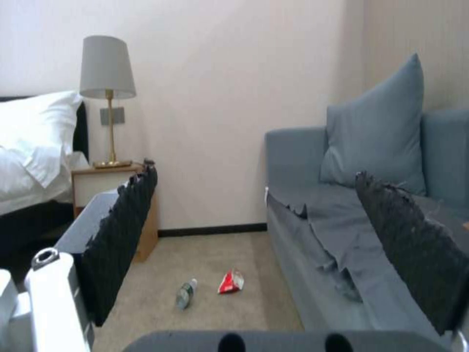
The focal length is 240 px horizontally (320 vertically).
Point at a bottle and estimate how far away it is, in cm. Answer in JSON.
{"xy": [185, 293], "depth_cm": 101.2}
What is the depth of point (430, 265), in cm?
7.8
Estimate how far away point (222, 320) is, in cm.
93.3
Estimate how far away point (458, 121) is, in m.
0.928
